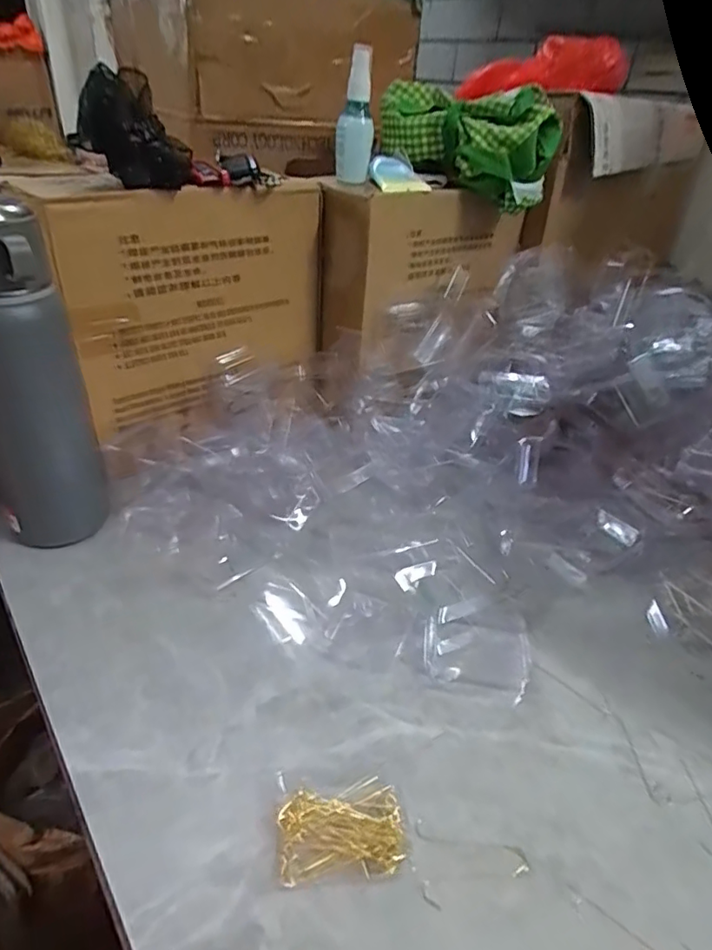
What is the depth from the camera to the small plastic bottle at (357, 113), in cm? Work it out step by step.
Opposite edges: (354, 44), (354, 185)
Physical size across the view ≈ 14.4 cm
Size in the image = 185 - 44 = 141 px
Focal length ≈ 560 px
Distance = focal length · physical size / size in the image = 560 · 14.4 / 141 = 57.2 cm
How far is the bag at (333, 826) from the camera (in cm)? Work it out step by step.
Opposite edges: (276, 842), (405, 826)
Physical size across the view ≈ 7.4 cm
Size in the image = √((405 - 276)² + (842 - 826)²) = 130 px
Distance = focal length · physical size / size in the image = 560 · 7.4 / 130 = 31.9 cm
